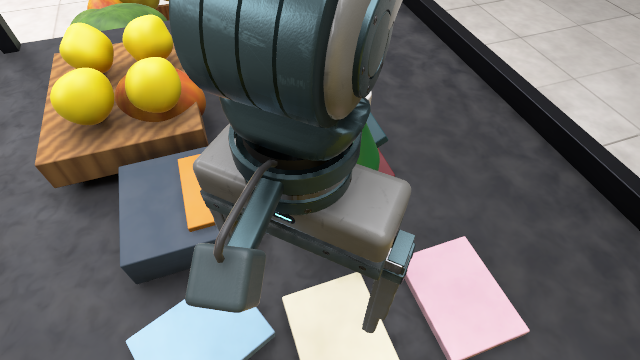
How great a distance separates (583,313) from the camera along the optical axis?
0.441 metres

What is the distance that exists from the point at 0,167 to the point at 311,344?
1.823ft

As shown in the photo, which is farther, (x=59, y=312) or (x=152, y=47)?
(x=152, y=47)

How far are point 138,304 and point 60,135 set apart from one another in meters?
0.272

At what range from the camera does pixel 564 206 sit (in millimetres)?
540

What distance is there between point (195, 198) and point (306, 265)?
0.165 meters

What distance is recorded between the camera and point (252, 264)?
0.466ft

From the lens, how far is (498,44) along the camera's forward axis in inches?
97.77

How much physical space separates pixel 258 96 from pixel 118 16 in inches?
56.50

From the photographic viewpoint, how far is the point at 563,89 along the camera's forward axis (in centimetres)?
217.9

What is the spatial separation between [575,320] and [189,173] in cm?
50.9

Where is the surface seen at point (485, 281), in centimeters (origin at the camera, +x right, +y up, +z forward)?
(20.1, -12.3, 45.1)

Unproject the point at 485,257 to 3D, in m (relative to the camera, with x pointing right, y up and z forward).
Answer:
(0.217, -0.102, 0.487)

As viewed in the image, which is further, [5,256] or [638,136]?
[638,136]

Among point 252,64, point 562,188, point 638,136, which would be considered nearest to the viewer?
point 252,64

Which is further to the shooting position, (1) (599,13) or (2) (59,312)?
(1) (599,13)

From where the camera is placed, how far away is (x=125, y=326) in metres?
0.427

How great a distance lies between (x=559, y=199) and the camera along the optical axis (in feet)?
1.796

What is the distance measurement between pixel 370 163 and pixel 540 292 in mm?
287

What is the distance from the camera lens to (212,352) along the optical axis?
39.7 centimetres

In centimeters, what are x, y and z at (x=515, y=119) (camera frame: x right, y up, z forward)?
(34.7, 10.7, 65.9)

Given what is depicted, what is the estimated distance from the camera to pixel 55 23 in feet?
8.565

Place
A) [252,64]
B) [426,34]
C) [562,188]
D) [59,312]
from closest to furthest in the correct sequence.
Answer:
[252,64], [59,312], [562,188], [426,34]
